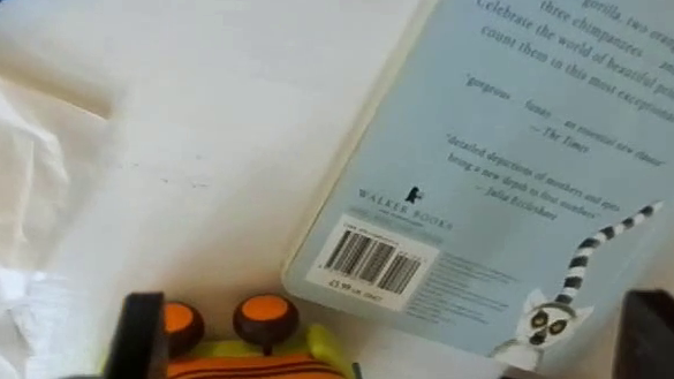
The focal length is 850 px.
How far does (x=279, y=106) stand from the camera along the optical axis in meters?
0.342

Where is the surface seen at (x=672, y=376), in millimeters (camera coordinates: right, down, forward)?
(55, 31, 147)

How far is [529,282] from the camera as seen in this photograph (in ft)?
1.368

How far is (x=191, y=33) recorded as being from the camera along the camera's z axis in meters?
0.318

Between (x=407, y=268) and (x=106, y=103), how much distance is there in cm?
15.9

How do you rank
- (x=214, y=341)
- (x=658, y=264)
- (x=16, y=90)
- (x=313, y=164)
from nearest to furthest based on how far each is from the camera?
(x=16, y=90)
(x=313, y=164)
(x=214, y=341)
(x=658, y=264)

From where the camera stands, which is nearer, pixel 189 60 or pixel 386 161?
pixel 189 60

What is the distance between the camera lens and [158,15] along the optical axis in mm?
311

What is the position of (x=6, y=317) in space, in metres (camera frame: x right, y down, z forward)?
(-0.147, 0.057, 0.359)

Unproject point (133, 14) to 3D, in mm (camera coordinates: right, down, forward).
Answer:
(-76, -65, 308)

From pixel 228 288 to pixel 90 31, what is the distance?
135 millimetres

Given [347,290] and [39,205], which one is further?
[347,290]

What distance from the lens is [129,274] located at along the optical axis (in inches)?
14.39

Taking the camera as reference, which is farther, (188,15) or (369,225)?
(369,225)

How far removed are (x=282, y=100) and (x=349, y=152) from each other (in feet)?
0.127

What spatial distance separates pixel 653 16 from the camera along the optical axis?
1.171ft

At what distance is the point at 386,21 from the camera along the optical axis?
33.5 cm

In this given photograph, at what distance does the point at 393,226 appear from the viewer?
384mm

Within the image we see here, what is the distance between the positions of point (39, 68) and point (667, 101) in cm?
26.1

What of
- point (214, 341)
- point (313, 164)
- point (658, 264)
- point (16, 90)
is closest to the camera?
point (16, 90)

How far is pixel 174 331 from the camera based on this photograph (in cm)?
36.1

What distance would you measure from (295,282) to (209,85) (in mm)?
106

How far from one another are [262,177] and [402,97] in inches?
2.63
